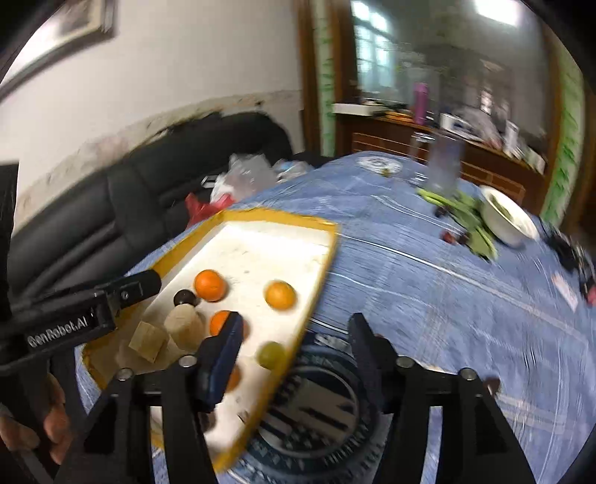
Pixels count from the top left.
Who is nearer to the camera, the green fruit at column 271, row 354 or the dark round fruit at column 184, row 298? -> the green fruit
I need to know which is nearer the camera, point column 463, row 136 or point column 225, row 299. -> point column 225, row 299
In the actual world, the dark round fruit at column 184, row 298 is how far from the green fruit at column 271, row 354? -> 11.6cm
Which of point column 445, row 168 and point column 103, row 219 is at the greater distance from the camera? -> point column 103, row 219
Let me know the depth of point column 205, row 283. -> 23.0cm
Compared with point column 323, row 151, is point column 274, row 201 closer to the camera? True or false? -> true
